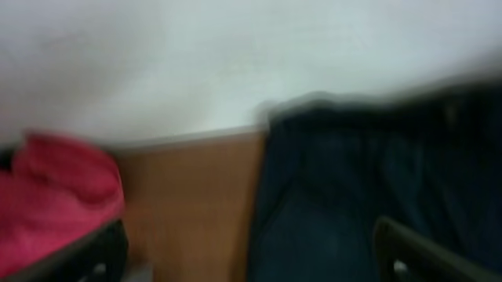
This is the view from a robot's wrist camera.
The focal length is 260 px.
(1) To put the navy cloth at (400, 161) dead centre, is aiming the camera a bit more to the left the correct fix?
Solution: no
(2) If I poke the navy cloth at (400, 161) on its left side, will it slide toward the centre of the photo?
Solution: no
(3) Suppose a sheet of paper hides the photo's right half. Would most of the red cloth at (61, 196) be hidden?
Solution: no
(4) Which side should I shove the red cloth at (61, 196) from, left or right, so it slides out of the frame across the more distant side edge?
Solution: left
